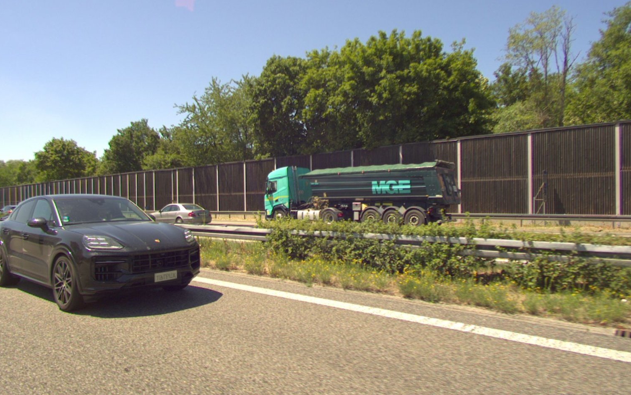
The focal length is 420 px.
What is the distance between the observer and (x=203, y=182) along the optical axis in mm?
43284

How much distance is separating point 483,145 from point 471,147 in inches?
28.2

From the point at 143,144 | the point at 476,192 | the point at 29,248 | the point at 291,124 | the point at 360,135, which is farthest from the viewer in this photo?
the point at 143,144

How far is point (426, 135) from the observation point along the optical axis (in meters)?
29.7

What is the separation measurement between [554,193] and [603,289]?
2034 cm

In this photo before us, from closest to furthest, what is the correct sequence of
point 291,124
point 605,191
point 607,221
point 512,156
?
point 607,221
point 605,191
point 512,156
point 291,124

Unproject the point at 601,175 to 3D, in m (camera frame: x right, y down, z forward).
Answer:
(15.01, -1.15, 23.50)

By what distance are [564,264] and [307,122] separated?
29344 millimetres

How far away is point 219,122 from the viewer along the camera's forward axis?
4102cm

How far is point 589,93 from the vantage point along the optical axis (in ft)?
95.8

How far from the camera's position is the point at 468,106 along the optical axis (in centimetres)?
2802

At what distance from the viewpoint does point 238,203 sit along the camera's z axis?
40094mm

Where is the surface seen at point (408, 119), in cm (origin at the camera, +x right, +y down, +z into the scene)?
(658, -548, 3081)

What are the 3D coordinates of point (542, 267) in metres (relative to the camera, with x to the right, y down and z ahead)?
(3.55, 1.07, 6.91)

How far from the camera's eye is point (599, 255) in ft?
20.9

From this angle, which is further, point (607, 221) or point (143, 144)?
point (143, 144)

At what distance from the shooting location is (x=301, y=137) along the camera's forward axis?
3632 cm

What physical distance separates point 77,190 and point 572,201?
60.9 metres

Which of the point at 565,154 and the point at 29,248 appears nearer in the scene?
the point at 29,248

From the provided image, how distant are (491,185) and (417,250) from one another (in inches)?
560

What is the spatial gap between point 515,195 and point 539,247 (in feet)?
68.4

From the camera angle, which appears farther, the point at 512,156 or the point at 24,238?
the point at 512,156

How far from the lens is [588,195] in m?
23.8
